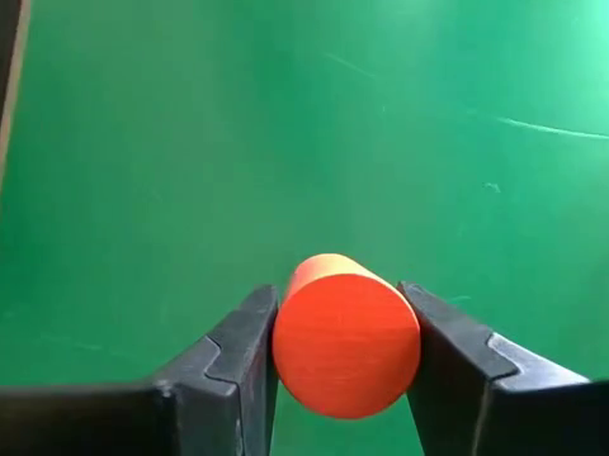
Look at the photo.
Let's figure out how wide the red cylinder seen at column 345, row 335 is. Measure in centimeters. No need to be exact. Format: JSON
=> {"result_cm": 3}
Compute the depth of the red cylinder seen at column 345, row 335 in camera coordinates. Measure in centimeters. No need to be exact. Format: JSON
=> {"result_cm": 8}
